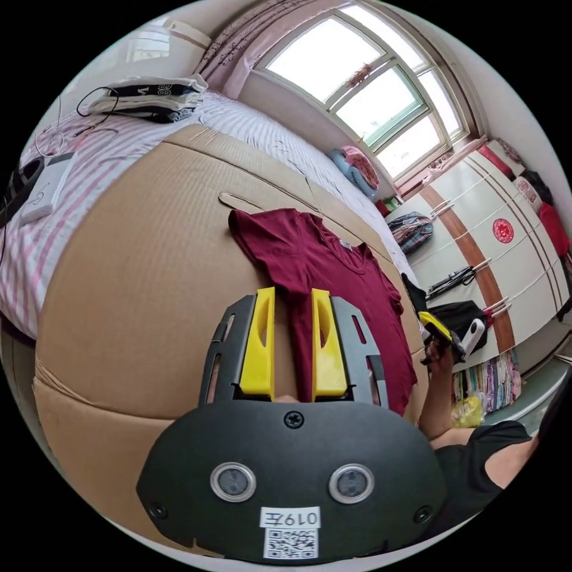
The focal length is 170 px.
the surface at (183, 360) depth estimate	17.6 centimetres
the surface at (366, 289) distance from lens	57.0 centimetres
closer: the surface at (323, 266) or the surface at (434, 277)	the surface at (323, 266)
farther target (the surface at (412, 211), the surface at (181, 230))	the surface at (412, 211)
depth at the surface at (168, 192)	25.7 centimetres
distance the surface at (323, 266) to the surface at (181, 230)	35.5 centimetres
